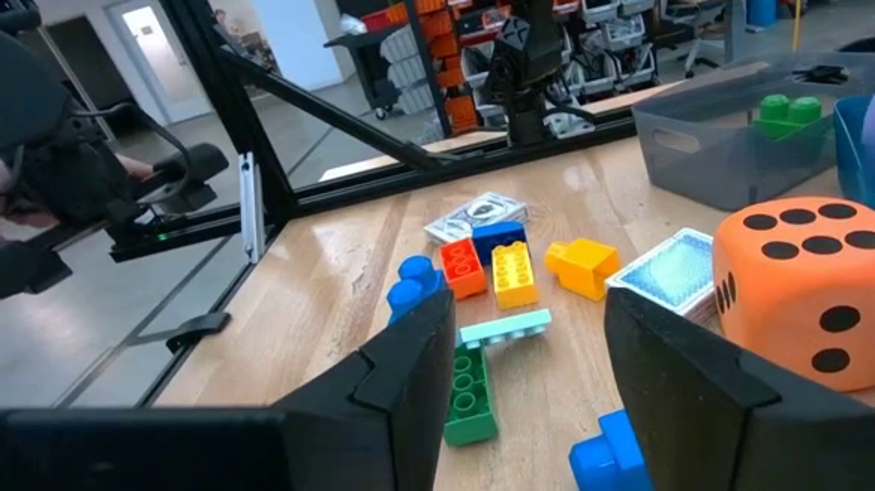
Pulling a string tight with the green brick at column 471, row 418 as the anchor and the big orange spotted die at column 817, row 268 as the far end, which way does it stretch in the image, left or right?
Right.
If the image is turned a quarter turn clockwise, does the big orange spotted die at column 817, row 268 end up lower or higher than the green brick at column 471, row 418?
Lower.
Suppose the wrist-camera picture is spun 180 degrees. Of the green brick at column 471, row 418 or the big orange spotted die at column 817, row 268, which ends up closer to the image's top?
The green brick.
